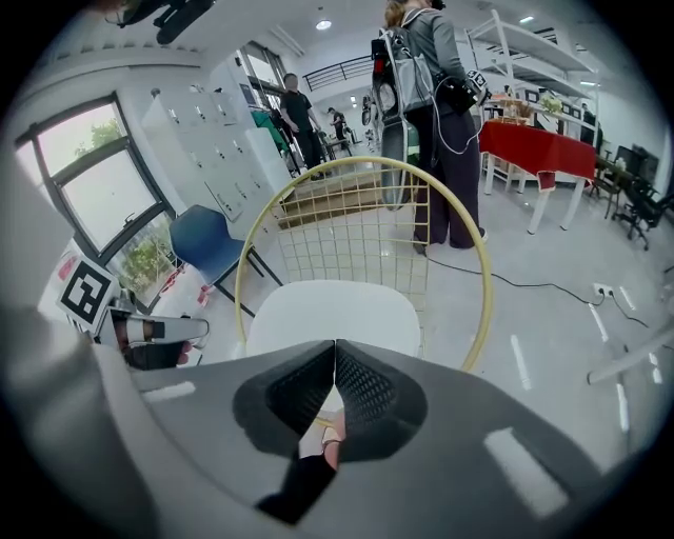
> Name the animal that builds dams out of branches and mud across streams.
The beaver builds dams out of branches and mud.
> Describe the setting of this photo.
It is a bright indoor workspace with white walls and a shiny, pale floor.
> Please estimate how far the spot at pixel <450, 365> lies from the spot at pixel <271, 181>. (in feet) Leave out the unit.
7.8
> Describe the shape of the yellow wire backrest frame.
The yellow wire frame is rounded, like a large hoop.
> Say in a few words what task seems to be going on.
Moving a gripper toward a chair
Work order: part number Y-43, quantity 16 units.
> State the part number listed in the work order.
The part number is Y-43.
